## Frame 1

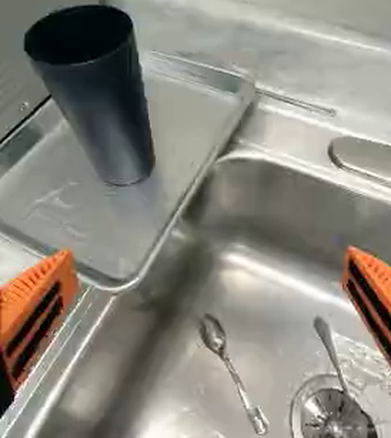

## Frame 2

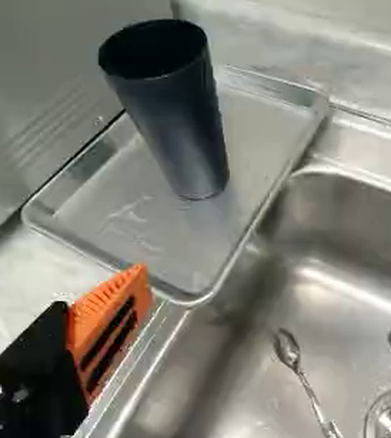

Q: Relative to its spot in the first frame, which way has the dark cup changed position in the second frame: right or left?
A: right
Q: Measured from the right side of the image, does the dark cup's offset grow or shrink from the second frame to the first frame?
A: grow
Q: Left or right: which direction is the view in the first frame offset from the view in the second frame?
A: right
